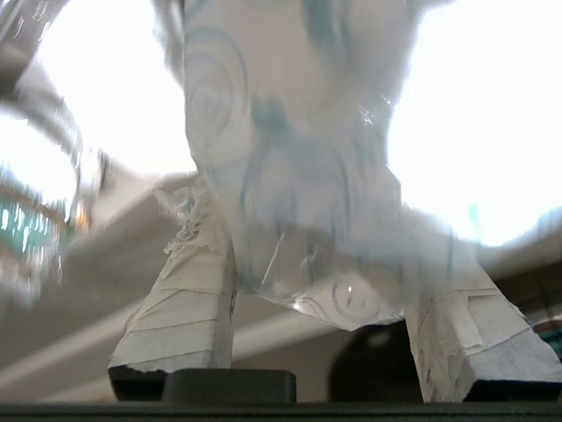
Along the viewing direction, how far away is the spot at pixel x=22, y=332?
~25.6 in
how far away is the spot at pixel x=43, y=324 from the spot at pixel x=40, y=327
~0.4 in
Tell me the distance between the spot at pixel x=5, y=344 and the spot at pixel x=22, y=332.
~1.1 in
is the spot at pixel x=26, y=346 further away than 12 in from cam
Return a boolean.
true
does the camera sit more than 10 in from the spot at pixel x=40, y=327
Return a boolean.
true
